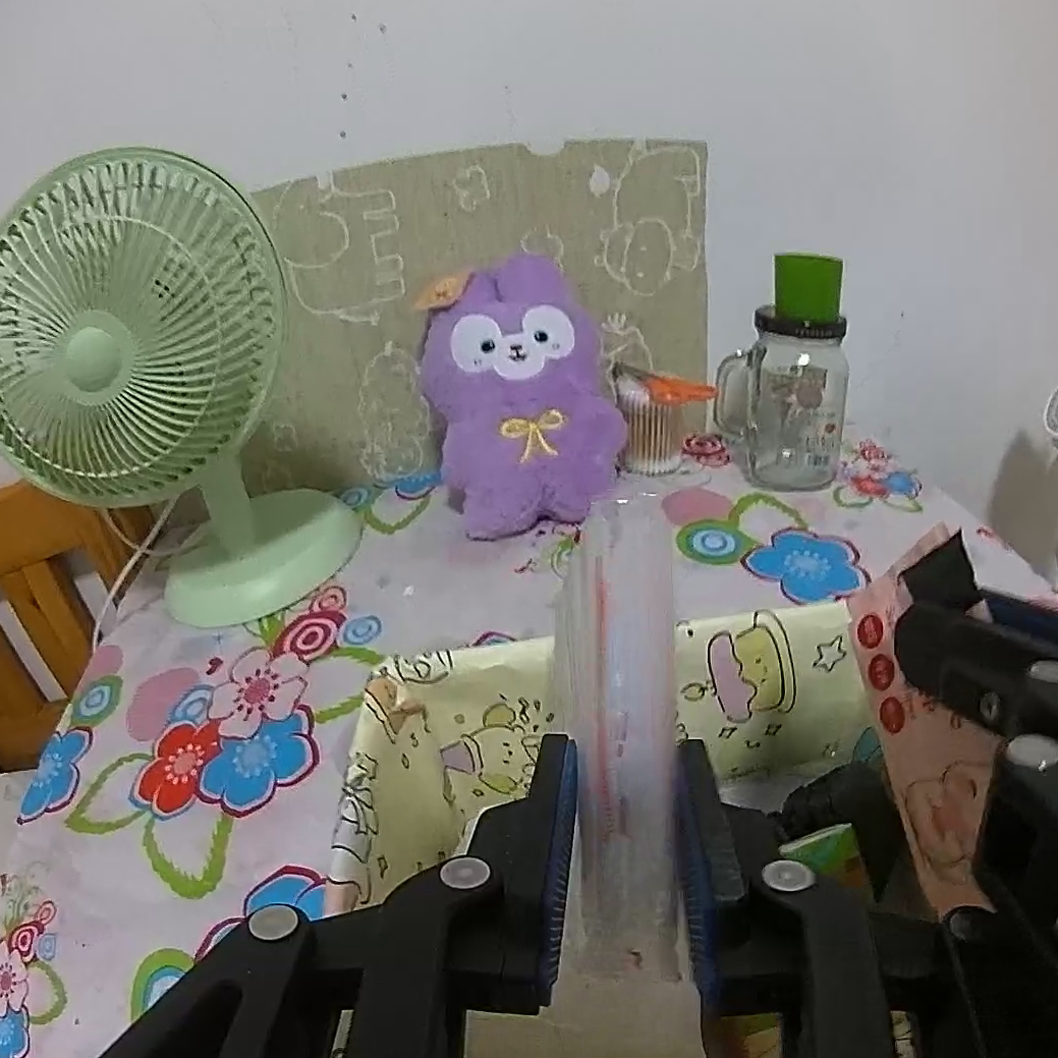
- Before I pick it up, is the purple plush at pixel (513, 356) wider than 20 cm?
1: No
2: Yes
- 1: No
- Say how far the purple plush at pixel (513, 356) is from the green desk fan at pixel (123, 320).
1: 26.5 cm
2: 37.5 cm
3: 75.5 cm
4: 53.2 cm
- 1: 26.5 cm
